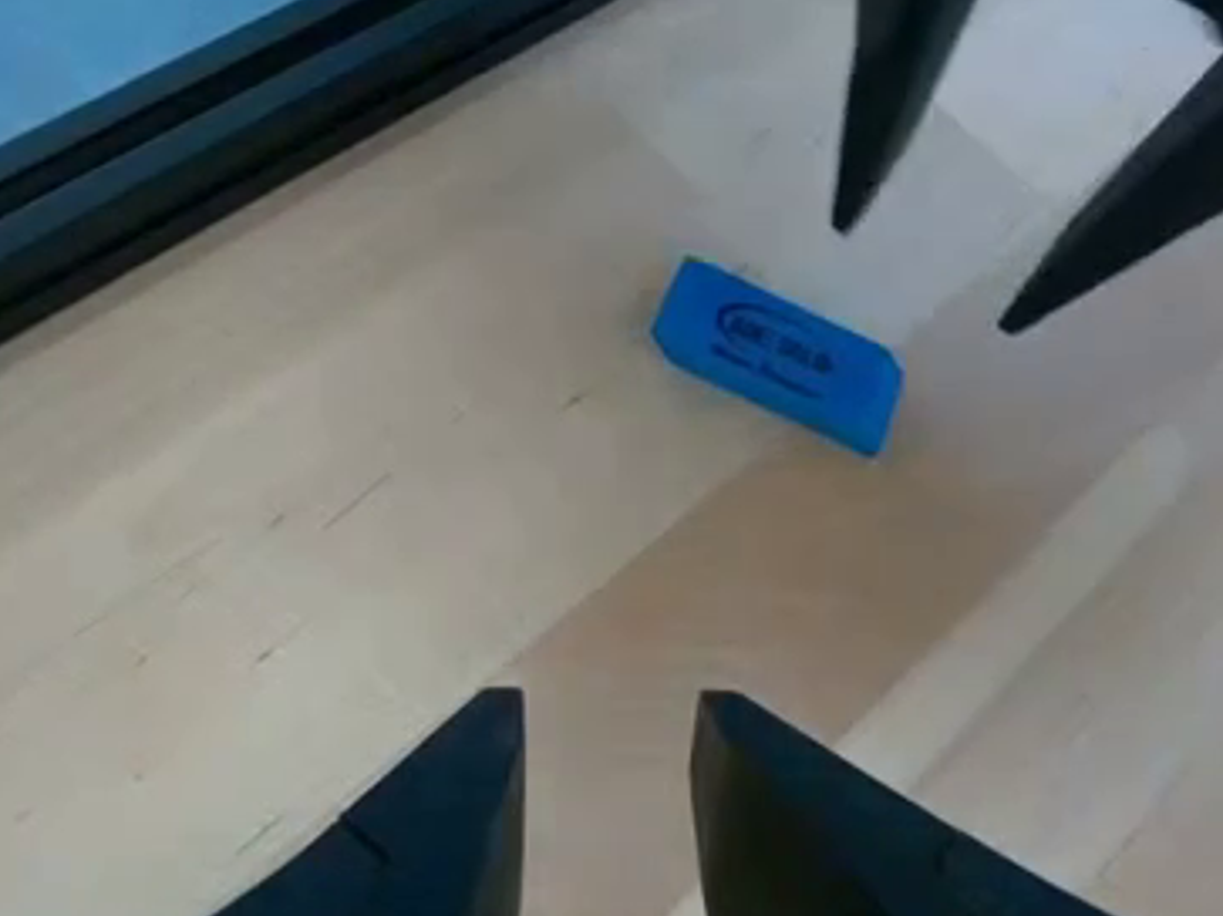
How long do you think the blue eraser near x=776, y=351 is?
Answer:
0.049 m
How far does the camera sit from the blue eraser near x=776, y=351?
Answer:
0.206 m
